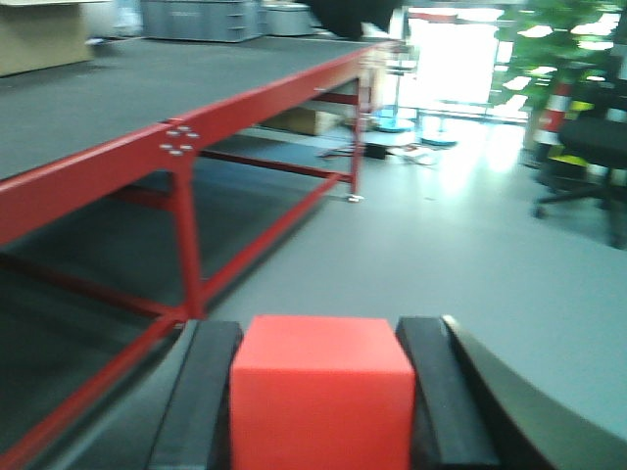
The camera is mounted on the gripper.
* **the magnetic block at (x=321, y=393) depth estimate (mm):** 91
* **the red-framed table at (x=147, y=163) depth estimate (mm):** 986
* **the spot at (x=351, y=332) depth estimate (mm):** 104
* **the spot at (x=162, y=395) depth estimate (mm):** 87
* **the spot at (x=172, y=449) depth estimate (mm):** 75
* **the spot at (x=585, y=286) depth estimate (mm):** 2048
